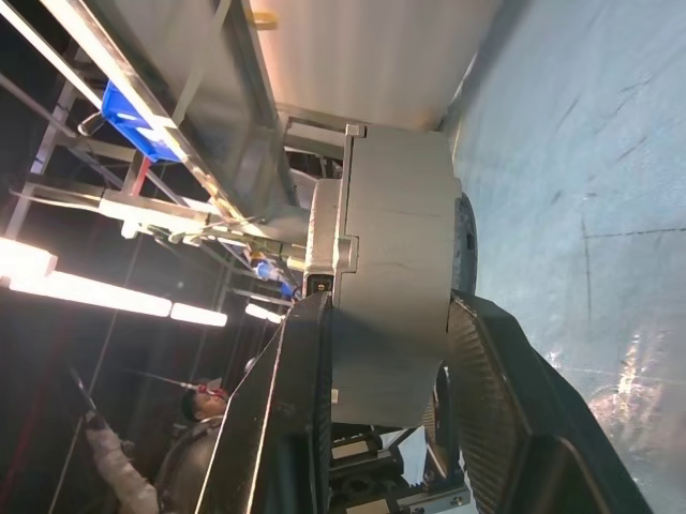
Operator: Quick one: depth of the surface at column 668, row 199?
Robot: 180 mm.
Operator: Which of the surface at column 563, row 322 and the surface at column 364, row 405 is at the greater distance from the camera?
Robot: The surface at column 563, row 322 lies farther out.
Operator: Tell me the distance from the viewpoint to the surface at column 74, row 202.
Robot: It's 901 mm away.
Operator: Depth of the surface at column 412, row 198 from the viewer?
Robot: Close to 98 mm.
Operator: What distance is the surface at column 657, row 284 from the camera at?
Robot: Around 175 mm.
